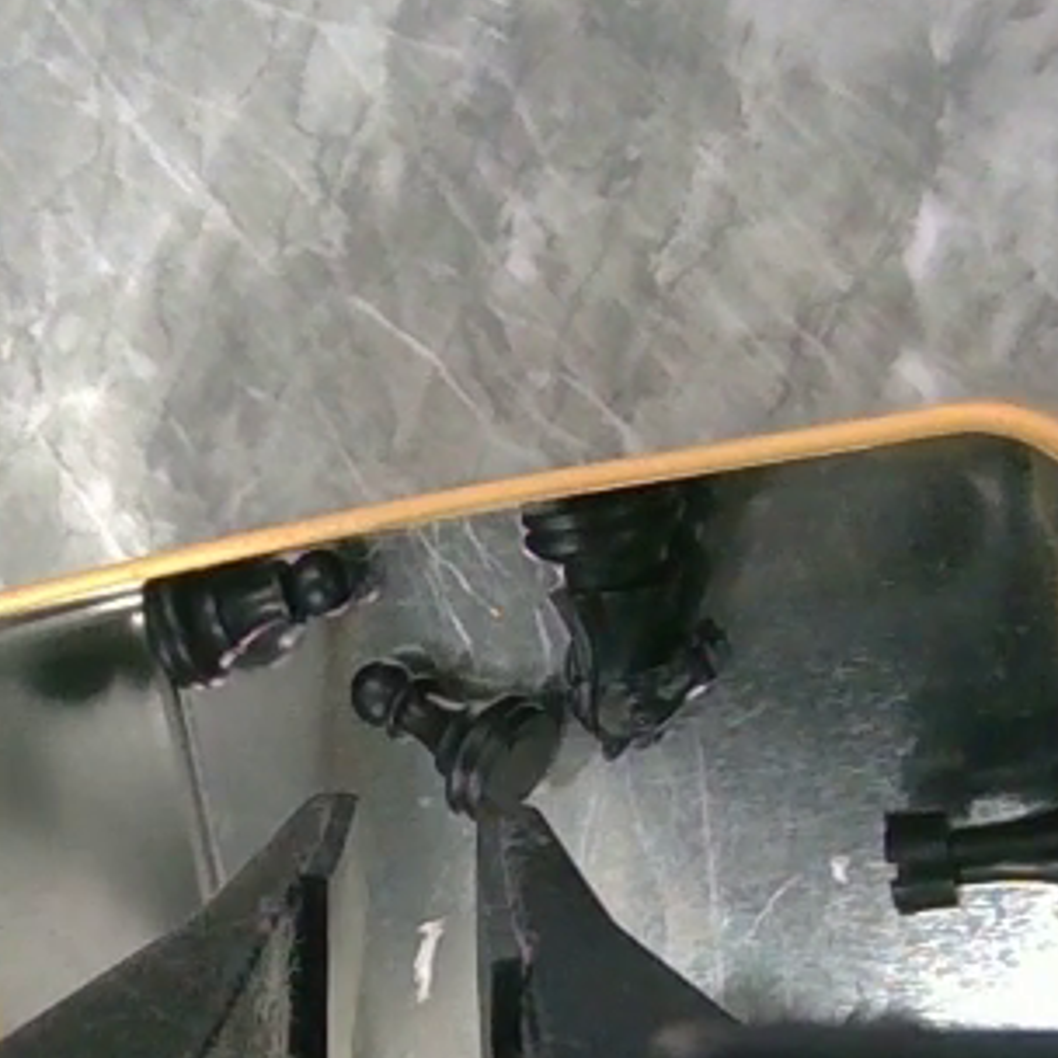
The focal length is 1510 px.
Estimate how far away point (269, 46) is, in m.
0.180
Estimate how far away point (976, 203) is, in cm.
15.3
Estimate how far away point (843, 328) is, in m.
0.160
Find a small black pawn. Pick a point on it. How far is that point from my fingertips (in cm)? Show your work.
Where the fingertips would meet: pixel (417, 844), depth ≈ 14.9 cm
Small black pawn: pixel (495, 739), depth ≈ 17.8 cm
Forward = object depth − fingertip depth = 17.8 − 14.9 = 2.9 cm
Right of the fingertips ≈ 0.8 cm
Down from the fingertips ≈ -0.9 cm
Total distance = √(forward² + right² + down²) = √(2.9² + 0.8² + (-0.9)²) = 3.1 cm
